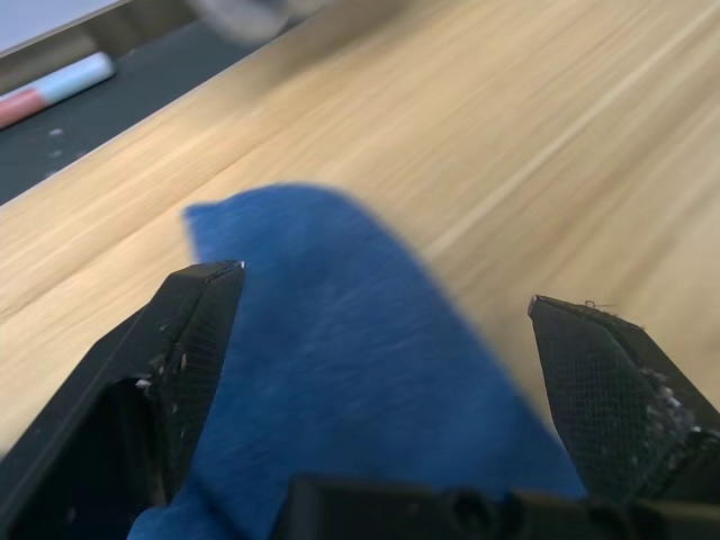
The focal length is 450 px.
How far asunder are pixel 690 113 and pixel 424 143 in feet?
0.337

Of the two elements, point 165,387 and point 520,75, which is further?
point 520,75

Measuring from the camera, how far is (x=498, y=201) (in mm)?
154

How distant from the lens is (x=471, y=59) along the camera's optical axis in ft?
0.611

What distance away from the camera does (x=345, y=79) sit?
184 millimetres

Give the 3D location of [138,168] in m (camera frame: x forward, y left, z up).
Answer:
(0.167, 0.082, 0.037)

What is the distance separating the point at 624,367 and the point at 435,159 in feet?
0.355

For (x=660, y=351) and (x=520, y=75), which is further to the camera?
(x=520, y=75)

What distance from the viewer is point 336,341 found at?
11.5cm

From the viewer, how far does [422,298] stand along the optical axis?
12.7cm

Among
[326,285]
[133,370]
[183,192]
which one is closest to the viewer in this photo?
[133,370]

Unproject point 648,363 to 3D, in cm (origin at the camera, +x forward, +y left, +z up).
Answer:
(7.0, -4.7, -1.6)

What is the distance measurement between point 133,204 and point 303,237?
0.227 feet

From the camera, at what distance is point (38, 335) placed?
0.453ft

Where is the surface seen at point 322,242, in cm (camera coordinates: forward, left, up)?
(13.5, 1.0, 0.7)

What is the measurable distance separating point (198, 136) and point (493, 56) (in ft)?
0.413

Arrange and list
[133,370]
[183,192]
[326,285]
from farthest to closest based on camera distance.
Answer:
1. [183,192]
2. [326,285]
3. [133,370]

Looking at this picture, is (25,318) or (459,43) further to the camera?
(459,43)

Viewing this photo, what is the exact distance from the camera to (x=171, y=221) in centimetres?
15.4

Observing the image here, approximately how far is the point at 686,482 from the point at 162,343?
0.078m

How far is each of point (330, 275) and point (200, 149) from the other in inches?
3.18

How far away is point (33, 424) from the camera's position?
0.056 m

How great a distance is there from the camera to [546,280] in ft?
0.460
